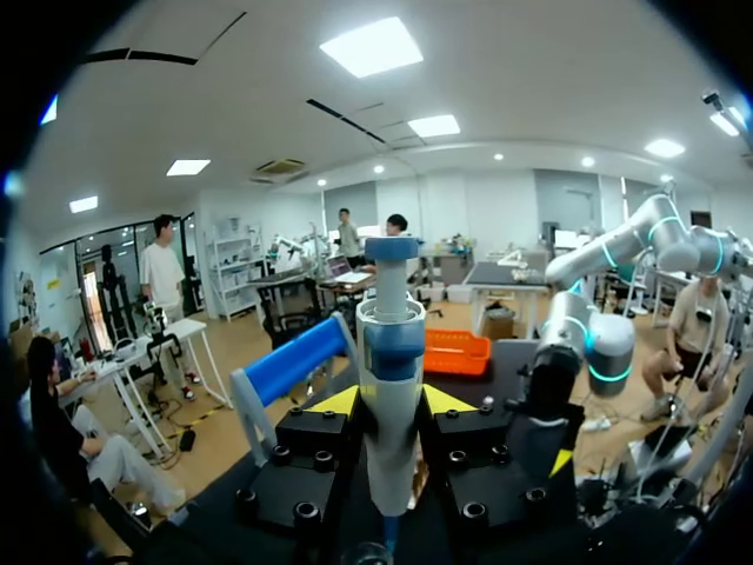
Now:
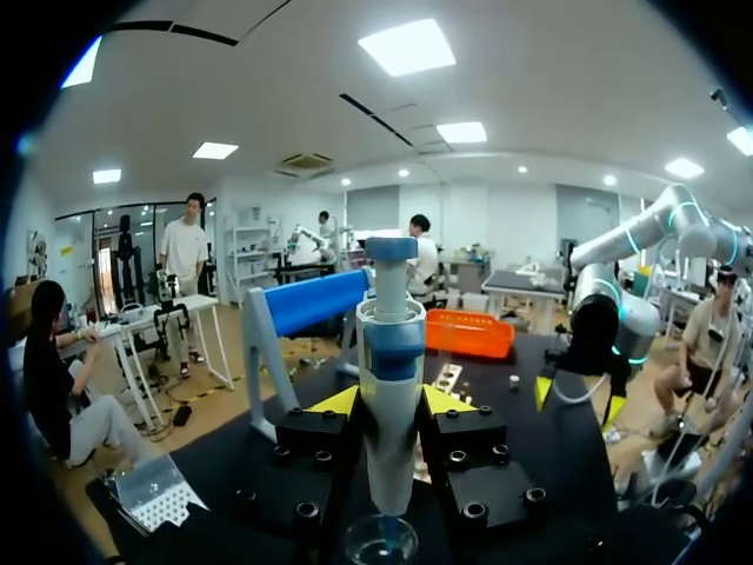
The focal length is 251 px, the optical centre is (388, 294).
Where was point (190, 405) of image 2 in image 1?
[193, 429]
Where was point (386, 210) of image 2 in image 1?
[364, 206]
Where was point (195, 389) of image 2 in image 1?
[196, 411]
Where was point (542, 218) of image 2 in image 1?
[522, 203]
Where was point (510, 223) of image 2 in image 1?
[489, 210]
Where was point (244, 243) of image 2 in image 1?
[225, 254]
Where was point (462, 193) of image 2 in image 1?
[439, 184]
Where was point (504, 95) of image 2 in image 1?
[475, 87]
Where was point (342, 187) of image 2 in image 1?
[319, 188]
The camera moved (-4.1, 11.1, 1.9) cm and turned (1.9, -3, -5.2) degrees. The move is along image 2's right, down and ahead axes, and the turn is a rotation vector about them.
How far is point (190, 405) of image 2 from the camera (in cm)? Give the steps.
In image 1: (193, 429)
Lens distortion: too large to triangulate
Estimated depth ≈ 131.2 cm
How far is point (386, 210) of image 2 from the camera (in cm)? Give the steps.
In image 1: (364, 206)
Lens distortion: small
With the camera's turn undone = (364, 206) rotated by (-1.9, 3, 5.2) degrees = (385, 214)
Shift in y = 214 - 210 = 4 px, too small to triangulate
Estimated depth ≈ 608.3 cm
